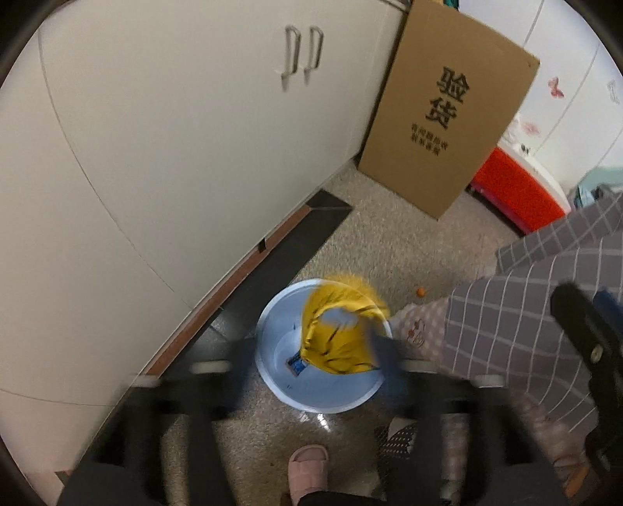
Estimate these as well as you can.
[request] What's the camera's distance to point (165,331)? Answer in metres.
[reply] Estimated at 0.485 metres.
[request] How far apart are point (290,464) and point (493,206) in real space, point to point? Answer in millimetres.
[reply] I get 1541 millimetres.
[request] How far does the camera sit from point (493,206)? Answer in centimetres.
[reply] 109.3 centimetres or so.
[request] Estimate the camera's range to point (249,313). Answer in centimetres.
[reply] About 65.7 centimetres.
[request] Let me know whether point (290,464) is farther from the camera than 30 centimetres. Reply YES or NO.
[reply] YES
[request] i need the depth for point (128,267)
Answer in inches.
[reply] Somewhere near 11.6 inches.
